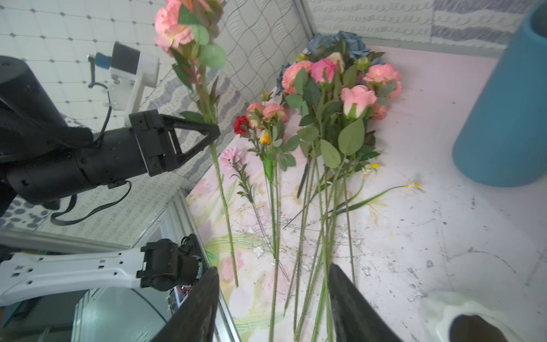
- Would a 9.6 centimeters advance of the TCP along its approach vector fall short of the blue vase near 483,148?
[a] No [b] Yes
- b
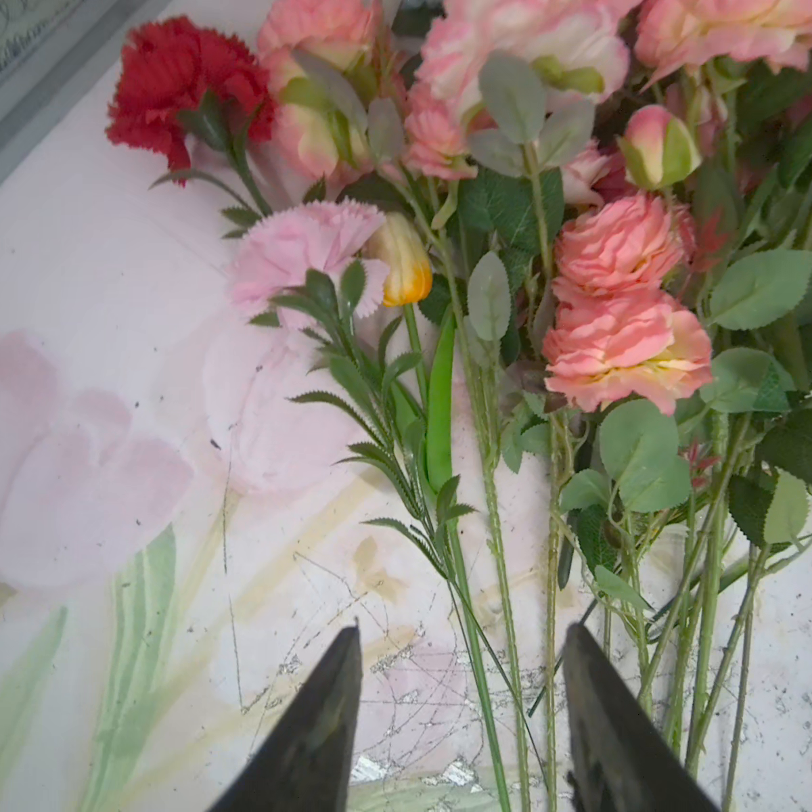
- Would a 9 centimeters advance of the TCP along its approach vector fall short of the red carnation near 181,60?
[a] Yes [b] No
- a
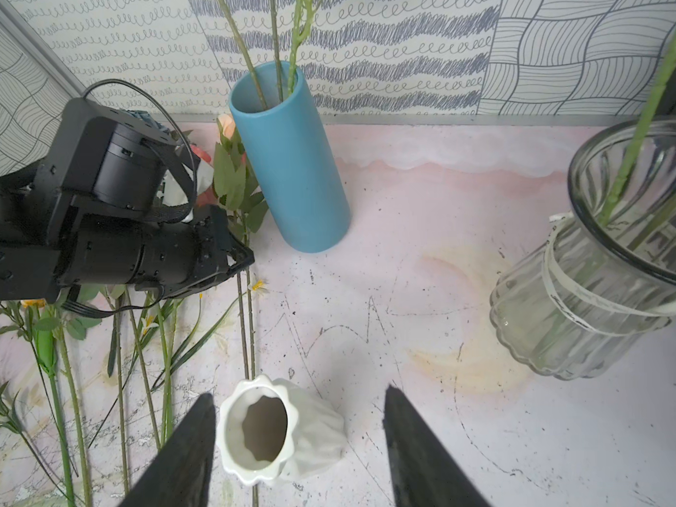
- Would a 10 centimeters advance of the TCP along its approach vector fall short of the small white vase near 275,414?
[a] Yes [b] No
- b
